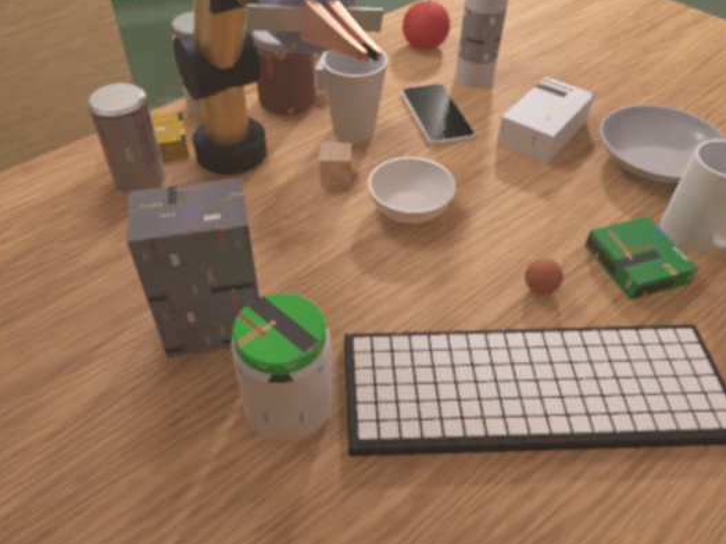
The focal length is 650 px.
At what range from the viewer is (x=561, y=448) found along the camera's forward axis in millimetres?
576

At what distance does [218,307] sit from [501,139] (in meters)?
0.480

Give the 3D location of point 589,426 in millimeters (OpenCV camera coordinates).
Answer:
(201, 138, 578)

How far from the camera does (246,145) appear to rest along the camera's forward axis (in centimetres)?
82.7

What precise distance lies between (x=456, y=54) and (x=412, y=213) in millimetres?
443

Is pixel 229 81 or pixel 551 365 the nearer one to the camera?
pixel 551 365

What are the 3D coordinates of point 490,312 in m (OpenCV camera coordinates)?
(0.135, 0.044, 0.688)

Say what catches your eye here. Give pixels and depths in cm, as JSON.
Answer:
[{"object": "box", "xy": [544, 120], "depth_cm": 85.8}, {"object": "bowl", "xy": [411, 189], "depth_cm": 81.7}, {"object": "phone", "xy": [437, 114], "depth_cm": 92.8}]

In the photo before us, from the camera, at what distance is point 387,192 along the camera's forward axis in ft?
2.652

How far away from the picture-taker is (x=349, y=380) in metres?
0.609

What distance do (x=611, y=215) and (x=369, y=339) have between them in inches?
14.24

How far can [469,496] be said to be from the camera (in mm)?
548

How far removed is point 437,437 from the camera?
570 mm

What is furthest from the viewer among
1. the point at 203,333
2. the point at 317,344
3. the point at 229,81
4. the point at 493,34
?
the point at 493,34

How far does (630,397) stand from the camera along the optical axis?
60.0 cm

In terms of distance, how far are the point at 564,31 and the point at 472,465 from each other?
841 mm

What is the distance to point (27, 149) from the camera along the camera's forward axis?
1845 millimetres
